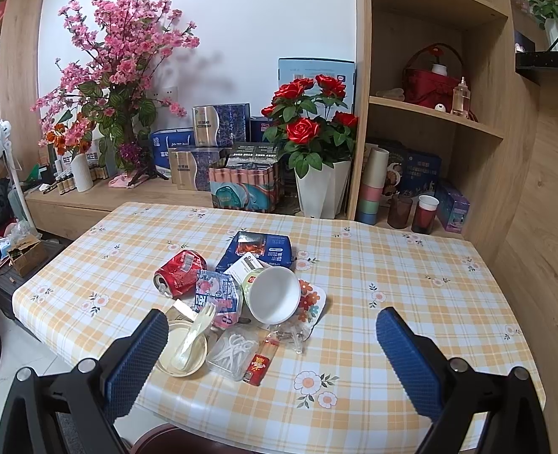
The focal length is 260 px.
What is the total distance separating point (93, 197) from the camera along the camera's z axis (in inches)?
39.16

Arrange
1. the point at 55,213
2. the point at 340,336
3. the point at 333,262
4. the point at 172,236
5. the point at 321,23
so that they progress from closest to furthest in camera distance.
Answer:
the point at 340,336 < the point at 333,262 < the point at 172,236 < the point at 321,23 < the point at 55,213

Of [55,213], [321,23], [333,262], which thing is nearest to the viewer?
[333,262]

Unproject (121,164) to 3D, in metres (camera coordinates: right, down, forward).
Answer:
(-0.749, -0.308, 1.051)

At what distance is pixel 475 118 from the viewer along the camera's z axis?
0.602 meters

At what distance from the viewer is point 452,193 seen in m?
0.745

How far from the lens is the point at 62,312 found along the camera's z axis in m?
0.377

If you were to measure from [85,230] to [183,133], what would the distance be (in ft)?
2.197

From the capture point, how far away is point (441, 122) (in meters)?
0.787

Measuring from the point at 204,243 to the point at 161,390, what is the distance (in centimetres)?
38.2

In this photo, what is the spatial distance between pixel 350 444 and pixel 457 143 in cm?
99.1

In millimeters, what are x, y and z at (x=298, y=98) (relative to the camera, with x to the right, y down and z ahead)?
(50, -318, 590)

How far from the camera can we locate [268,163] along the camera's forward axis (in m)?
0.835

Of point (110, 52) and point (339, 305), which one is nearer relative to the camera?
point (339, 305)

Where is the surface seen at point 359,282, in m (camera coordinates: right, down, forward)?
(0.165, 0.111, 0.505)

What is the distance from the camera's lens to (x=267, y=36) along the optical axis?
0.816 meters

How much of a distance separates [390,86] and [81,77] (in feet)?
3.931

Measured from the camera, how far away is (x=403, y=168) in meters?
0.848

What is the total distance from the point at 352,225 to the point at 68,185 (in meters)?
1.432

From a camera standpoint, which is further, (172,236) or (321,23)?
(321,23)

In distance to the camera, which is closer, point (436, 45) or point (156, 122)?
point (436, 45)

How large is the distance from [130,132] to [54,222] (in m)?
0.732

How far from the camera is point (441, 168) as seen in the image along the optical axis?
86.9 cm
